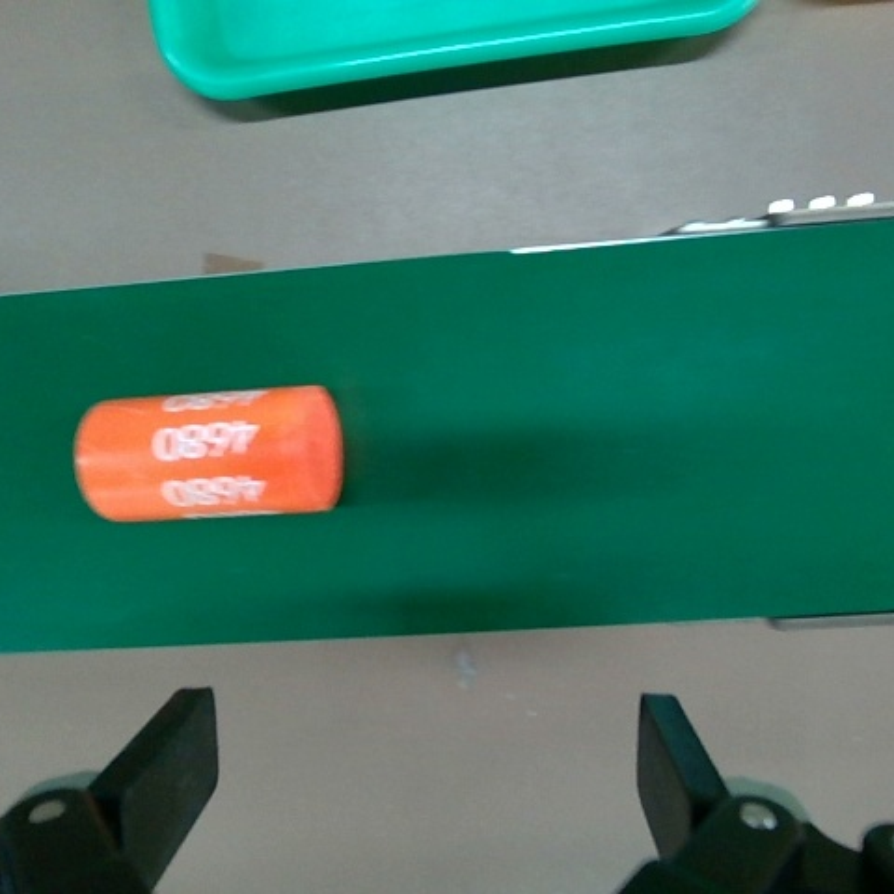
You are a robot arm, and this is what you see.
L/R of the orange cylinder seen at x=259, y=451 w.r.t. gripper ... left
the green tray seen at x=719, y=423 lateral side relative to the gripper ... right
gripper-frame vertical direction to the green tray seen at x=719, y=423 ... up
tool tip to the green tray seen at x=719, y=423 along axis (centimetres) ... 11.4
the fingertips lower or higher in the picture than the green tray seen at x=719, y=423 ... lower
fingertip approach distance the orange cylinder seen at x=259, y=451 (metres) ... 0.089
